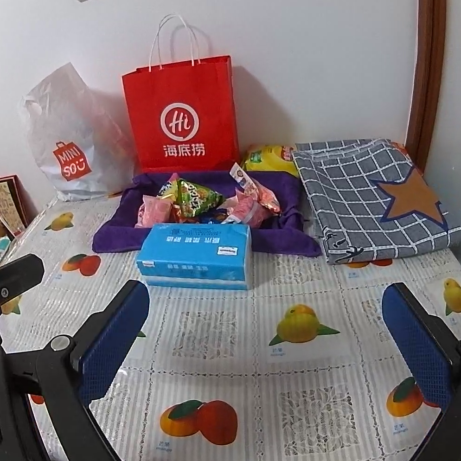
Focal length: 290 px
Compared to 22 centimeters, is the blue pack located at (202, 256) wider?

No.

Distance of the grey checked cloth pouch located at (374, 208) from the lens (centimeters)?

50.4 centimeters.

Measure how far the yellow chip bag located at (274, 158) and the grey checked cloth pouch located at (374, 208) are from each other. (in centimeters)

25.5 centimeters.

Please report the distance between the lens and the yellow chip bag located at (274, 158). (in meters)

0.642 meters.

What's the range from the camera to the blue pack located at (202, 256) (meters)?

0.365 meters.

